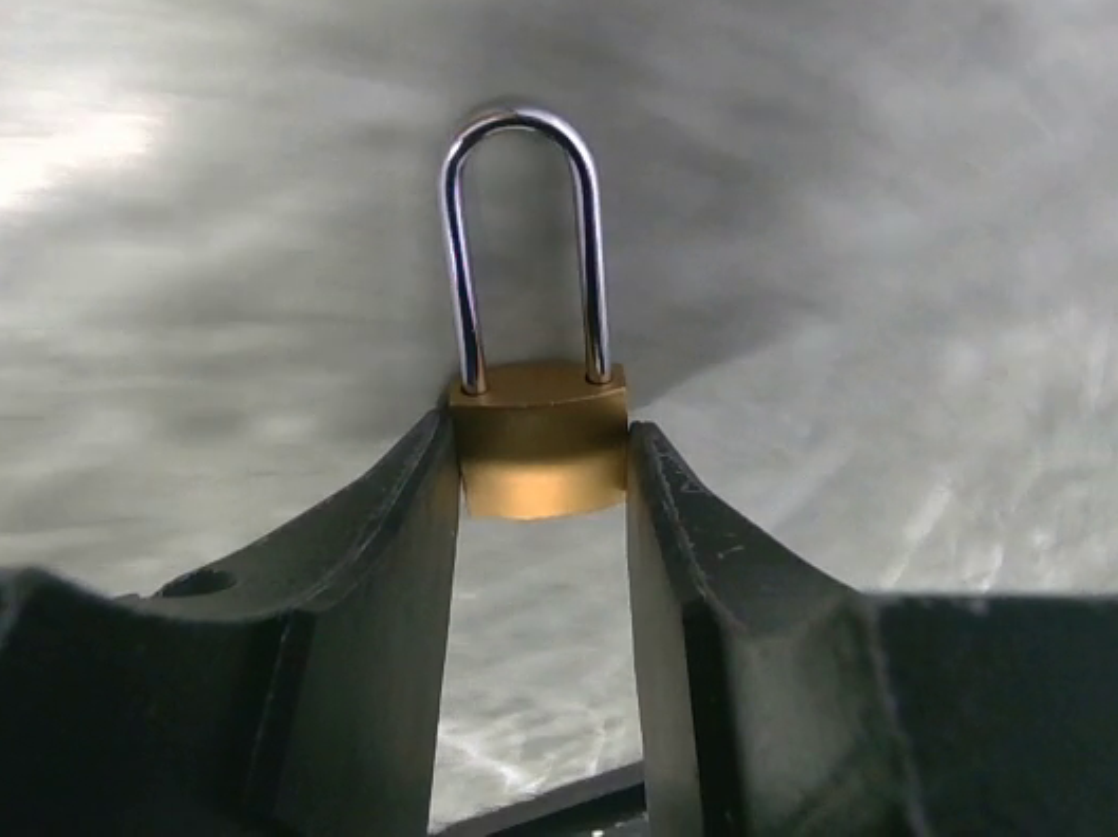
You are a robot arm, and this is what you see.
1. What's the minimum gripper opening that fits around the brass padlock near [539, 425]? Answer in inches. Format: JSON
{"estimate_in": 1.0}
